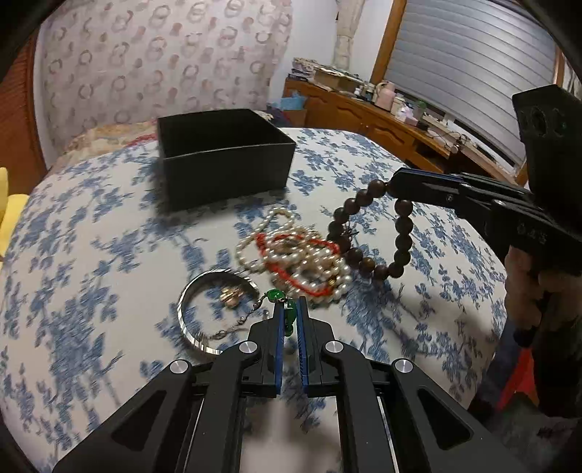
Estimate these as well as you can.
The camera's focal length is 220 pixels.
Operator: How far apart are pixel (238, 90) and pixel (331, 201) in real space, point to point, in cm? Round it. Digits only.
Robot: 209
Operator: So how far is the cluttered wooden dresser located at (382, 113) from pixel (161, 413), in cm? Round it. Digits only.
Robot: 169
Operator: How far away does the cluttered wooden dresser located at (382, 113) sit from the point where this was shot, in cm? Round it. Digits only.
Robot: 125
